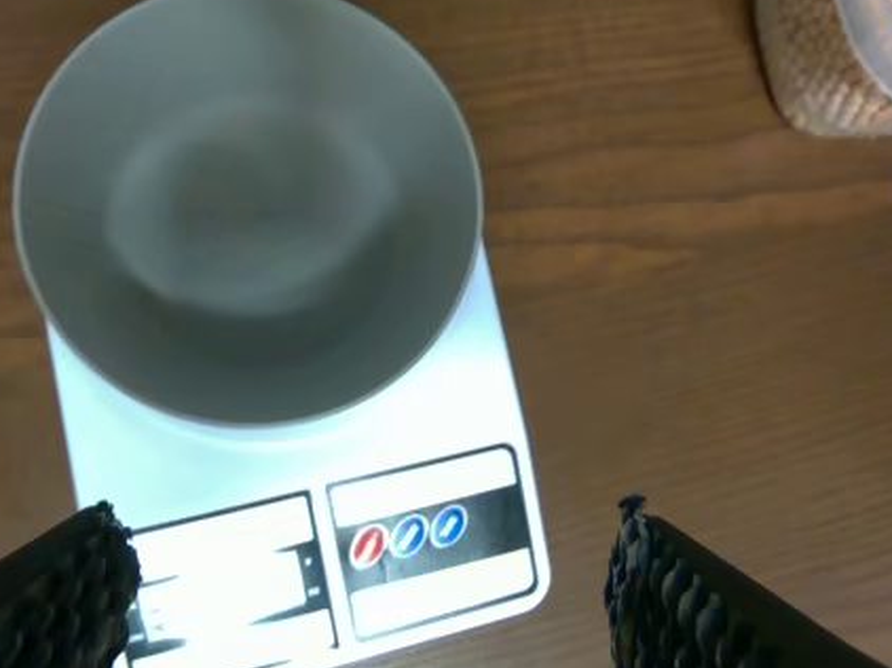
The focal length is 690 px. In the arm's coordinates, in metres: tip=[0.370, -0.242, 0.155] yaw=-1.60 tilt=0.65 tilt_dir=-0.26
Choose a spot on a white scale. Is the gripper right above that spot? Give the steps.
White scale: pixel (341, 537)
Where the gripper would land: (302, 483)
Error right in the picture ≈ 0.014 m
Error up in the picture ≈ -0.019 m
Picture right, in the arm's axes = (cos(yaw), sin(yaw)) = (cos(-1.60), sin(-1.60)) = (-0.029, -1.000)
Picture up, in the arm's axes = (-sin(yaw), cos(yaw)) = (1.000, -0.029)
Move = error right × picture right + error up × picture up = 0.014 × (-0.029, -1.000) + (-0.019) × (1.000, -0.029) = (-0.019, -0.013) m
Goal = tip + move = (0.370, -0.242) + (-0.019, -0.013) = (0.351, -0.255) m
Length of the move = √((-0.019)² + (-0.013)²) = 0.023 m
Lined up (within 0.02 m)? 0.023 ≥ 0.02, so no
